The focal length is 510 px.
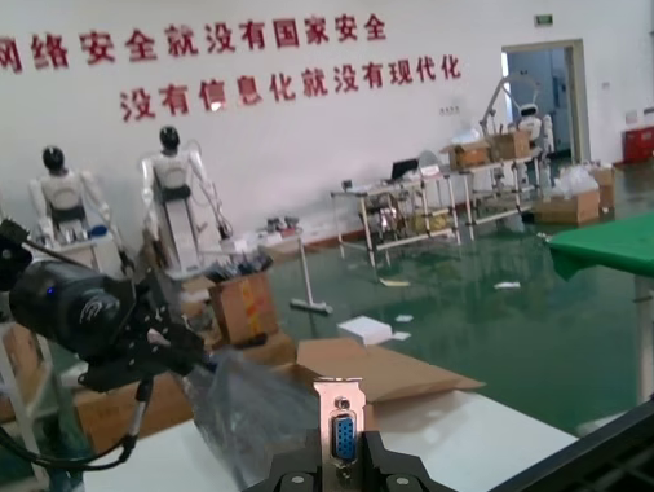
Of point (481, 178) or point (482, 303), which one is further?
point (481, 178)

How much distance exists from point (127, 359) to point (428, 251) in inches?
184.09

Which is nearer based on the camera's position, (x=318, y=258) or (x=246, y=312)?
(x=246, y=312)

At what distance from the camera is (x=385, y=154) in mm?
5833

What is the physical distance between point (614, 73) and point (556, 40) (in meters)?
1.026

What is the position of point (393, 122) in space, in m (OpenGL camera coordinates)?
(0.751, 1.400, -5.849)

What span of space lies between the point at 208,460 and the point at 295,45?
17.043ft

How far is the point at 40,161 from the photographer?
14.909ft

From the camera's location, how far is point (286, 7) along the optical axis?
5.274m

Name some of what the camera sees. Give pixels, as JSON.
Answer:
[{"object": "bag", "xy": [247, 403]}]

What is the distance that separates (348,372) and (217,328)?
1445 mm

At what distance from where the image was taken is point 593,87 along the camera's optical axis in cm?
681.1

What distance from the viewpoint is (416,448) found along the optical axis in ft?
2.304

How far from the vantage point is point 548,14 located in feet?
21.261

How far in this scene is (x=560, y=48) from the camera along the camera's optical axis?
664.9 cm

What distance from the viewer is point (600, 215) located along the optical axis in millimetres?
4914

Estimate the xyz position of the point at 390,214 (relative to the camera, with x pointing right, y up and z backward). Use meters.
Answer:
(0.656, 0.324, -5.289)

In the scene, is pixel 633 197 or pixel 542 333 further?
pixel 633 197
